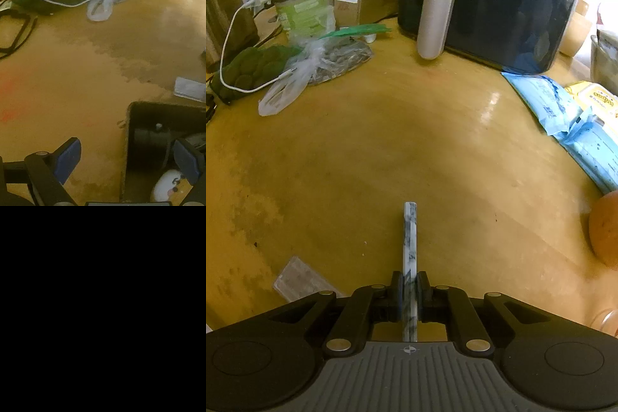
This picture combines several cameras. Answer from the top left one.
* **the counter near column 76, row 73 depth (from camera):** 35 cm
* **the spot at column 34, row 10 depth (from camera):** 42 cm
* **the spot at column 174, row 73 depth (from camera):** 36 cm
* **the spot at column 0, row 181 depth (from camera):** 8 cm
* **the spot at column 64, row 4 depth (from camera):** 41 cm
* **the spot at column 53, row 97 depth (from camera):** 33 cm
